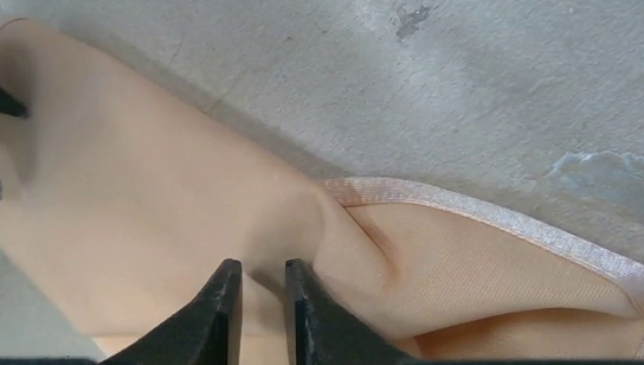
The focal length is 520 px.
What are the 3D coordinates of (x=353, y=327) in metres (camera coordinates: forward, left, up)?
(0.093, -0.005, -0.026)

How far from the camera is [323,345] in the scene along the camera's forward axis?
0.272 ft

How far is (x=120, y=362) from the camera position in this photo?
0.07 metres

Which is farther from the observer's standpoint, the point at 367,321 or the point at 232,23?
the point at 232,23

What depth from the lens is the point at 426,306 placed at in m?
0.14

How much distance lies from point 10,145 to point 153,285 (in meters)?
0.10

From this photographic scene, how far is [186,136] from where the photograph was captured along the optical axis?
0.573 feet

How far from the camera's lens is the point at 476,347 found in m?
0.14

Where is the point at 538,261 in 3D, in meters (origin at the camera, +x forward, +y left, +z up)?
(0.128, -0.051, -0.019)

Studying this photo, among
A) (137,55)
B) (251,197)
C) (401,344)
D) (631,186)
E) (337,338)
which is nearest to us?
(337,338)

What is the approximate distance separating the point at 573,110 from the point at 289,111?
77 mm

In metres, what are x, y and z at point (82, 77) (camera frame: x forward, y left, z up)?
(0.196, 0.095, 0.041)

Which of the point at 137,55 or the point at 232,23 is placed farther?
the point at 137,55

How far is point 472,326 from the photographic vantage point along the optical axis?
13.8cm

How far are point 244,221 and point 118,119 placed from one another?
0.07m

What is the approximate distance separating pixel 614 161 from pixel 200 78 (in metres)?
0.12

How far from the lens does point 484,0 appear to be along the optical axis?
13.5cm

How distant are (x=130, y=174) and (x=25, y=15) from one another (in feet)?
0.35

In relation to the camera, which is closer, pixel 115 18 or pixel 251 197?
pixel 251 197

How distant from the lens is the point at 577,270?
0.12m

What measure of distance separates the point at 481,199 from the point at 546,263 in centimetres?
2.2

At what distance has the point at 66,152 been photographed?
0.20 m

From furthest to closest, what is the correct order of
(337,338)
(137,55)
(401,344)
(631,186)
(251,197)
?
(137,55)
(251,197)
(401,344)
(631,186)
(337,338)
